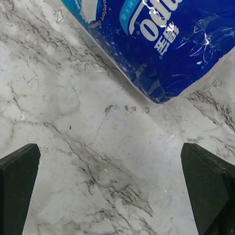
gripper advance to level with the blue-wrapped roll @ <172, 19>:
5.1 cm
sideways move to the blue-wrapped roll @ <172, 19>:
right: 3.6 cm
